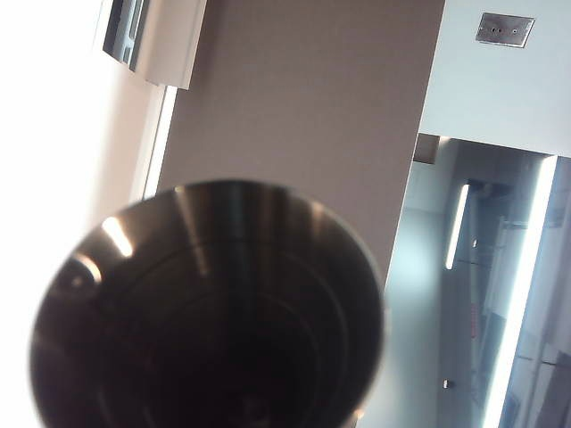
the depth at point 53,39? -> Around 36.0 cm.
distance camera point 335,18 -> Roughly 49.0 cm from the viewpoint.
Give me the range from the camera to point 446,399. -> Close to 296.5 cm.
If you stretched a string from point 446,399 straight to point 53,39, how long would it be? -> approx 329.9 cm
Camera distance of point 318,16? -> Approximately 49.5 cm.
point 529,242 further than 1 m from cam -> Yes
